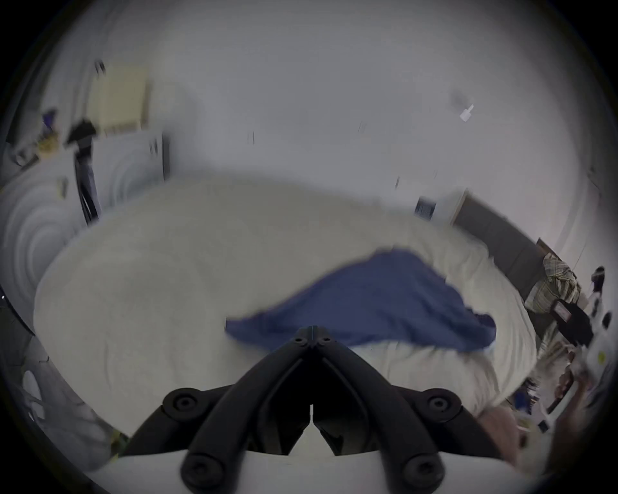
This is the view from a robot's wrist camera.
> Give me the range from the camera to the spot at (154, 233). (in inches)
16.1 inches.
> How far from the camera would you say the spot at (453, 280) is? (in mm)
538 millimetres.
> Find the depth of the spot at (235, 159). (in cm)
102.1 centimetres.
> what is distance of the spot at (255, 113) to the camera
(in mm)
870 millimetres.
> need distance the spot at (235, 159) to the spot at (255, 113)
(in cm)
31.5 centimetres.
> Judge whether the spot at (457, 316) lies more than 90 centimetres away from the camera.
No.
